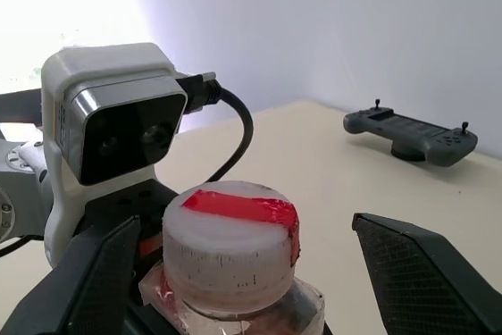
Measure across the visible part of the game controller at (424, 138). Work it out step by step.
Physical size ≈ 21.1 cm
Edges: (344, 118), (472, 150)
Size in the image = sqrt((472 - 344)^2 + (150 - 118)^2) = 132 px
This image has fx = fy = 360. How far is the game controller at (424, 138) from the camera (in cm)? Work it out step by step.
Depth = focal length * physical size / size in the image = 360 * 21.1 / 132 = 57.5 cm
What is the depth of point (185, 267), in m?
0.096
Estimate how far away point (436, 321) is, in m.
0.067
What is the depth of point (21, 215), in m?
0.221
